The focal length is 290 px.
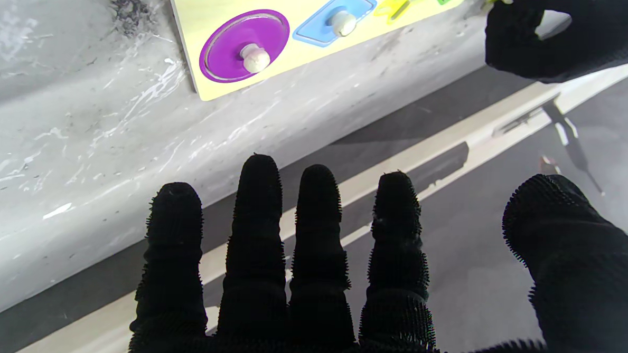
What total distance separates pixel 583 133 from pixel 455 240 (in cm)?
45.5

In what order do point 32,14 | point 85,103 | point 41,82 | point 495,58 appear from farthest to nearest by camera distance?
point 495,58, point 85,103, point 41,82, point 32,14

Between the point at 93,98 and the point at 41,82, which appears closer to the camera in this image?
the point at 41,82

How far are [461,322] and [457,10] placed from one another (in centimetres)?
53.4

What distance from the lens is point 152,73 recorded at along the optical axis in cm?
13.3

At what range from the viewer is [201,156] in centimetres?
26.0

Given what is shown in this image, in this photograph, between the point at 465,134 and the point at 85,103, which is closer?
the point at 85,103

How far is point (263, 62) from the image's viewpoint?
0.146 metres

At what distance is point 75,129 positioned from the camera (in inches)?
5.43

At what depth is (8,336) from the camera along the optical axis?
1.152 ft

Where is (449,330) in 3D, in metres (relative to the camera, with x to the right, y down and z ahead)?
(0.251, 0.286, 0.535)

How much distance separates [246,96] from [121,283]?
0.362 m

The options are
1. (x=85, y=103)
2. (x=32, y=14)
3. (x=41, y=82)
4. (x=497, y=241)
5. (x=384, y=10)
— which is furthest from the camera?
(x=497, y=241)

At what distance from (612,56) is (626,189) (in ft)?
2.290

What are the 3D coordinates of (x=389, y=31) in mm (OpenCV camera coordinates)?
(56, -108, 214)

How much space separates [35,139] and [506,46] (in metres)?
0.380

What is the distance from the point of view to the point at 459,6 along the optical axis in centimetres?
25.2

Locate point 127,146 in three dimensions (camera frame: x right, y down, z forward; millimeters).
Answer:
(-116, -18, 178)

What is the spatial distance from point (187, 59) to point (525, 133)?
0.740 metres

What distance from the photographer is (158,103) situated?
156mm

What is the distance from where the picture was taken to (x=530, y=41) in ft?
0.926

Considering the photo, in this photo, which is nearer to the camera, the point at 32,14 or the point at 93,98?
the point at 32,14

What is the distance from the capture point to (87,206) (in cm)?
22.4
